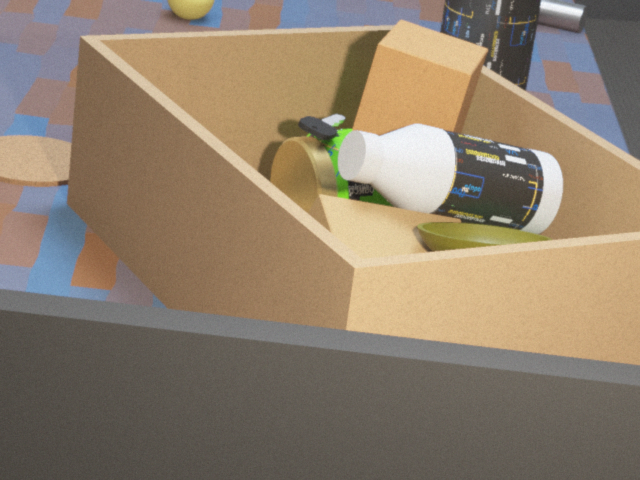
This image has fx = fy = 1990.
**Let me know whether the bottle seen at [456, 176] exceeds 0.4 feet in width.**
No

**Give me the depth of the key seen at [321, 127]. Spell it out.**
Four feet

